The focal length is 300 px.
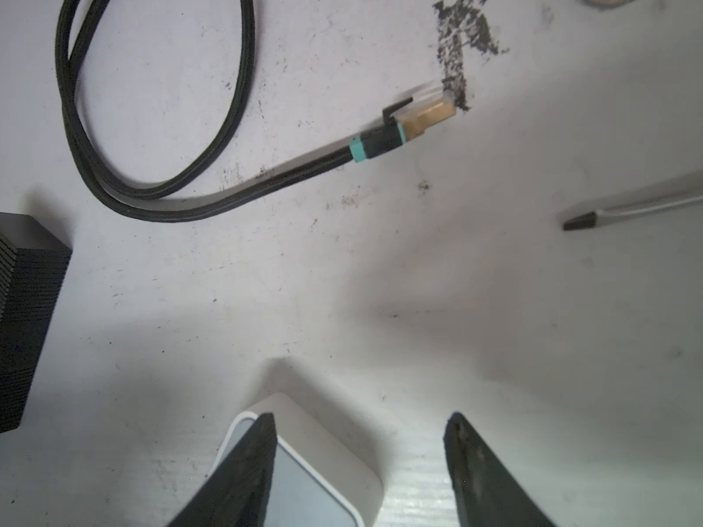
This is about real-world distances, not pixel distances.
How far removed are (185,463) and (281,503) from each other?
84mm

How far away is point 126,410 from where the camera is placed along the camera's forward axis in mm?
192

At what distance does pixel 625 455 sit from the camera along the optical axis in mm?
95

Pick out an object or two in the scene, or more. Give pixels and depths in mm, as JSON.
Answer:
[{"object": "gold connector", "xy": [427, 116], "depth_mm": 113}]

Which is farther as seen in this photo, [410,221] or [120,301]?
[120,301]

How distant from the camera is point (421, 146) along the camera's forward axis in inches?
4.92

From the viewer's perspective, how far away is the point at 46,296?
21.9 cm

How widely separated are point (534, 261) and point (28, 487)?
366mm

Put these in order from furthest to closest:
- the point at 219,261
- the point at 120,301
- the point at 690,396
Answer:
the point at 120,301, the point at 219,261, the point at 690,396

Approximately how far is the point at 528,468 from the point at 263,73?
0.680ft

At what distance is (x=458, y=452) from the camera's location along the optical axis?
0.269 feet

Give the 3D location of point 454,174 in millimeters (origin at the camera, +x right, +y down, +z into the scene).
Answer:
(42, -34, 119)

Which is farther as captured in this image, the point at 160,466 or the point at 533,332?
the point at 160,466

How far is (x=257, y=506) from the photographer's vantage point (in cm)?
8.2

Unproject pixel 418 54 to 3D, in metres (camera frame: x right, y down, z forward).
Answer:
(0.030, -0.085, 0.127)

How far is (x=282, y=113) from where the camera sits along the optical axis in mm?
154

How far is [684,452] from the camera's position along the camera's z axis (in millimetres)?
90

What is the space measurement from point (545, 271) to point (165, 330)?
199 mm
